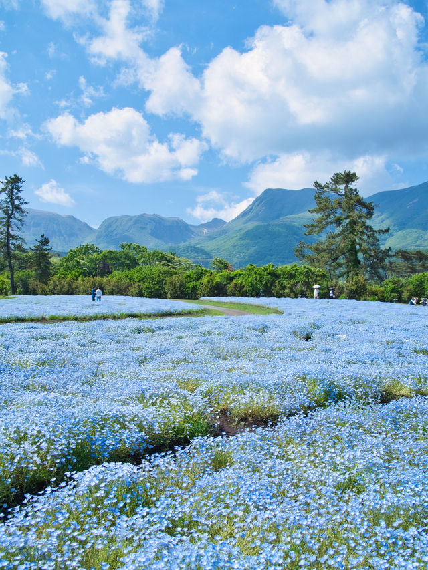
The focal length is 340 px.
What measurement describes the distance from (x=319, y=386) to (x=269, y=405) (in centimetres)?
150

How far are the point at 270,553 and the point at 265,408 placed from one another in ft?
12.1

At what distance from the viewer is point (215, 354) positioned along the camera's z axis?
416 inches

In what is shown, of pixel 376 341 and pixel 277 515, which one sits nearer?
pixel 277 515

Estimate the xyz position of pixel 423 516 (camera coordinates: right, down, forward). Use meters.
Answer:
(2.13, 2.35, 3.50)

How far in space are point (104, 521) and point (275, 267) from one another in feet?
146

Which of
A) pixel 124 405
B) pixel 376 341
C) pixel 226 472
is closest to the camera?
pixel 226 472

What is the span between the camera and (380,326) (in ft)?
51.8

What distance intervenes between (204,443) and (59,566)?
104 inches

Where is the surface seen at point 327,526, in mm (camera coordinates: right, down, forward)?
(1086, 2320, 3303)

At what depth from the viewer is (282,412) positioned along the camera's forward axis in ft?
21.4

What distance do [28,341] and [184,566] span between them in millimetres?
10671

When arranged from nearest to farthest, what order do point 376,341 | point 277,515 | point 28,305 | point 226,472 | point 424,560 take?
point 424,560 < point 277,515 < point 226,472 < point 376,341 < point 28,305

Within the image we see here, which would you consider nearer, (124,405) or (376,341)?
(124,405)

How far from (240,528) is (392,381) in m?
5.91

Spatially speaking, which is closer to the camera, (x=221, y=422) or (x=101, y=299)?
(x=221, y=422)

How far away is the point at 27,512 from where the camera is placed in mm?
3672

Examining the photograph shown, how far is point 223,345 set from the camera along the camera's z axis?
11.5 m

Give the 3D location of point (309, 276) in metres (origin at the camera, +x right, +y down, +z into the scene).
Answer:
(11.46, -1.04, 41.16)

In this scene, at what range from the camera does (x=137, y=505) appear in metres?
3.81

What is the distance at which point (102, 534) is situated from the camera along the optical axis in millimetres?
2992

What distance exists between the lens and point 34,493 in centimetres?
415

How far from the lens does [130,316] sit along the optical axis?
21.4 m
